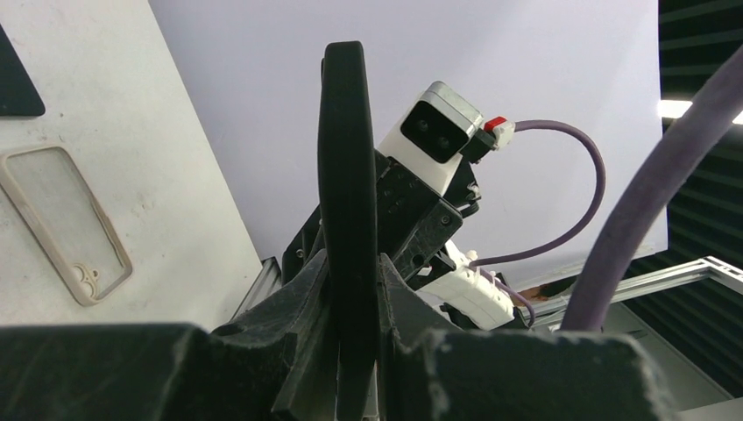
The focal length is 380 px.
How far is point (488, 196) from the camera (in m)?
0.842
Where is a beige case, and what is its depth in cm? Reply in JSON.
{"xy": [42, 181], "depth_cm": 34.6}
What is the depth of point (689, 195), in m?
2.398
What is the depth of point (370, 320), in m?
0.096
